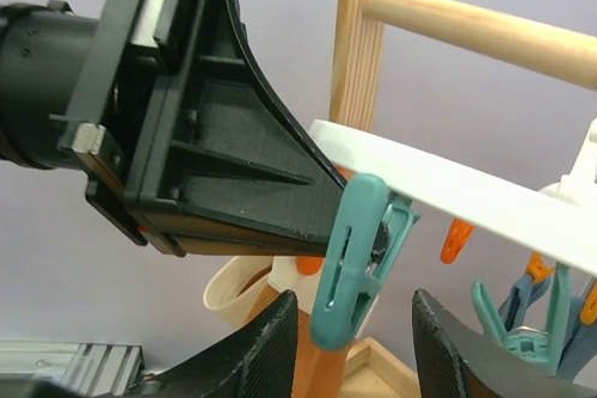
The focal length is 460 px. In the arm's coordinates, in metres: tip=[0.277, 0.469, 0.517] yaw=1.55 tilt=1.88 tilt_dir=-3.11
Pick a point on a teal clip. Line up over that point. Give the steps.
Teal clip: at (352, 280)
Spot straight below the gripper: (355, 306)
Error right in the image ~ -0.002 m
Error up in the image ~ 0.003 m
Image right, in the arm's axes = (cos(yaw), sin(yaw)) = (cos(1.55), sin(1.55)) = (0.021, 1.000)
Image up, in the arm's axes = (-sin(yaw), cos(yaw)) = (-1.000, 0.021)
Move = error right * image right + error up * image up = -0.002 * (0.021, 1.000) + 0.003 * (-1.000, 0.021) = (-0.003, -0.002) m
Goal = tip + move = (0.277, 0.469) + (-0.003, -0.002) = (0.274, 0.467) m
Length of the move = sqrt((-0.003)**2 + (-0.002)**2) = 0.004 m
Lined up to begin with (within 0.02 m)? 0.004 < 0.02, so yes
